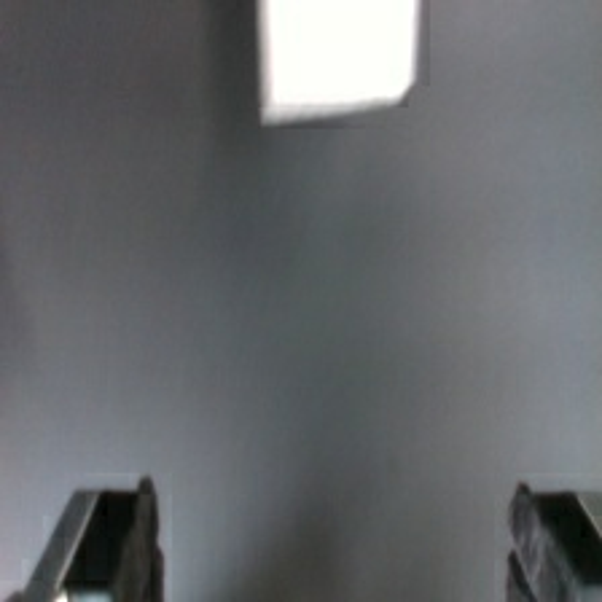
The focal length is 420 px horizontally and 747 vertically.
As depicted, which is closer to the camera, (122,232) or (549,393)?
(122,232)

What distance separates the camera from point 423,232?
13.4 cm

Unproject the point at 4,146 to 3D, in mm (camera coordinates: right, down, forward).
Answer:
(-81, -23, 114)

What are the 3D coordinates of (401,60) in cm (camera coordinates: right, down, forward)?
(2.1, -2.9, 9.4)

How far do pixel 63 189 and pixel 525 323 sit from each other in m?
0.15

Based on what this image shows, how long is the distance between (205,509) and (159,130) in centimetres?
6.9

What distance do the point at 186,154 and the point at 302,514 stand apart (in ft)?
0.25

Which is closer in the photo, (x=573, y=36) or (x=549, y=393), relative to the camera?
(x=573, y=36)

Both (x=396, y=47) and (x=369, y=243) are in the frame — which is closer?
(x=396, y=47)

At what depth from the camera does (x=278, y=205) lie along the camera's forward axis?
0.13m

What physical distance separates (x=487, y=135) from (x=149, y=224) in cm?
10.3

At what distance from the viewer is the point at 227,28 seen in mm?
116

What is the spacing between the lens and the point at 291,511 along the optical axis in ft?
0.47

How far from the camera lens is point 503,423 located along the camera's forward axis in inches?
5.92

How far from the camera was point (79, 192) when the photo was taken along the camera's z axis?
118 mm

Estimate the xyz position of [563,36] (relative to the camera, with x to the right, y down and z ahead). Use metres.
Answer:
(0.078, -0.044, 0.129)

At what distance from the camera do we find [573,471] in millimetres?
158

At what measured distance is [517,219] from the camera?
138 mm

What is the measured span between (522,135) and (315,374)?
3.04 inches

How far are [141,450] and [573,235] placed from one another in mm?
146

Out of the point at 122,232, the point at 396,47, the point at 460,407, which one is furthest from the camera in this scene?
the point at 460,407

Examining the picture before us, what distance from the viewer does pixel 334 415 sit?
14.1 centimetres

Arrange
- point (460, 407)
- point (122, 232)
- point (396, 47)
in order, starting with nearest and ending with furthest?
point (396, 47) → point (122, 232) → point (460, 407)
